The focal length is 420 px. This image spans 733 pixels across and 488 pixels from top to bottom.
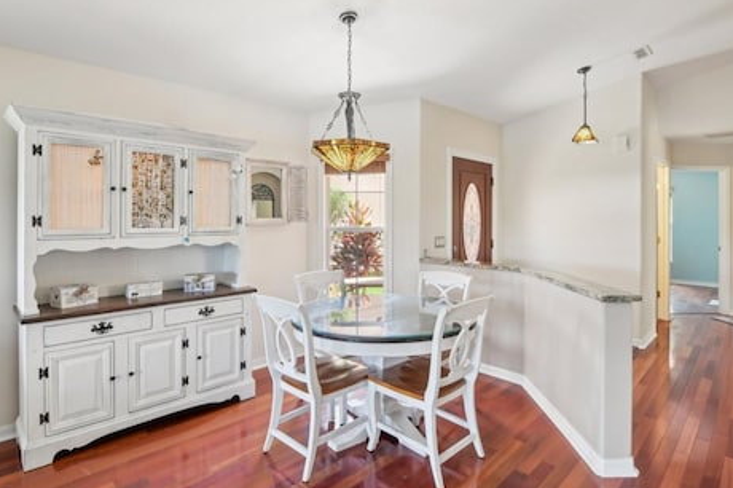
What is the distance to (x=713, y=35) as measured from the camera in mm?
3285

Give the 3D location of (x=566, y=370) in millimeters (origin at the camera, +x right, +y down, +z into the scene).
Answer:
(1334, 836, 2827)

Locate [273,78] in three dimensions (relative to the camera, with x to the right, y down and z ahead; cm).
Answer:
(-77, -137, 343)

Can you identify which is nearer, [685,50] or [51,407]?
[51,407]

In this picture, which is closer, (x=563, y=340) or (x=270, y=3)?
(x=270, y=3)

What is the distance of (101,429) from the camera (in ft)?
8.95

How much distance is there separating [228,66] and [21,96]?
137 cm

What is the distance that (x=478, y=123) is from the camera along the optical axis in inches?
197

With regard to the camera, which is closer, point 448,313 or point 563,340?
point 448,313

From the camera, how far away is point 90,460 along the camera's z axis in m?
2.59

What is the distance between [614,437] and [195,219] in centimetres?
310

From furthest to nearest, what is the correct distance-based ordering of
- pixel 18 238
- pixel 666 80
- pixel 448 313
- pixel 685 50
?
pixel 666 80 > pixel 685 50 > pixel 18 238 > pixel 448 313

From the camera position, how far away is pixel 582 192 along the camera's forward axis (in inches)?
183

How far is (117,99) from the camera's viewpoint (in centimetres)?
320

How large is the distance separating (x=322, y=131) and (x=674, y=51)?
10.7 feet

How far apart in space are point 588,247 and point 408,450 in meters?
3.17

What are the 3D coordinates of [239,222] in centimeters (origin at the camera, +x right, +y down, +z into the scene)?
(-105, -19, 349)

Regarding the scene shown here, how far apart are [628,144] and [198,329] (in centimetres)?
433

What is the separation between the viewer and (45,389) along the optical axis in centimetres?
254

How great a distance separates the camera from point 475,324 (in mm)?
2518

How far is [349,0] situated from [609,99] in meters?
3.34

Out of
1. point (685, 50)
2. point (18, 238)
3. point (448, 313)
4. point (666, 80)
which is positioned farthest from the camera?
point (666, 80)

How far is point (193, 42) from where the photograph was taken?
275 cm
